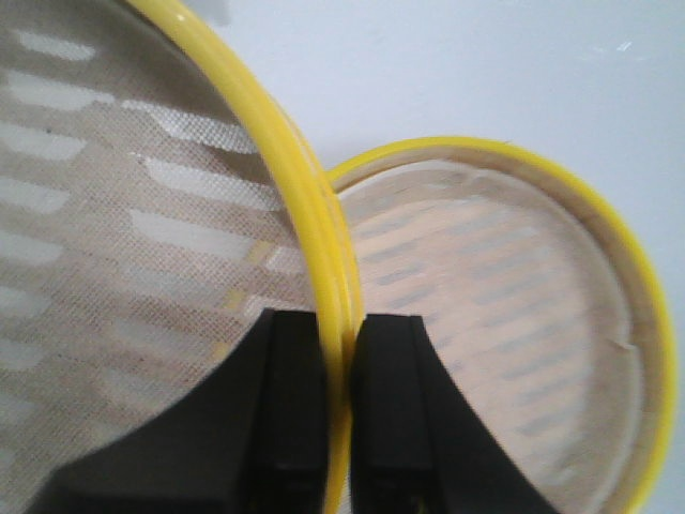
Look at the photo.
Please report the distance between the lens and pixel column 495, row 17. ~0.368 meters.
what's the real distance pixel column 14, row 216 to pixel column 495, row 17 ~0.330 meters.
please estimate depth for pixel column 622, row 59 ~0.374 meters.
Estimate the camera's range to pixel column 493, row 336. ~0.279 meters.
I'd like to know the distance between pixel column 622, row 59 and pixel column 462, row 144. ~0.189 meters.
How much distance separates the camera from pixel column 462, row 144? ~0.268 meters.
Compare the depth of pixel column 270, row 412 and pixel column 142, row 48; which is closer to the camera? Pixel column 270, row 412.
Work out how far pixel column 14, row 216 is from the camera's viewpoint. ~0.147 meters.
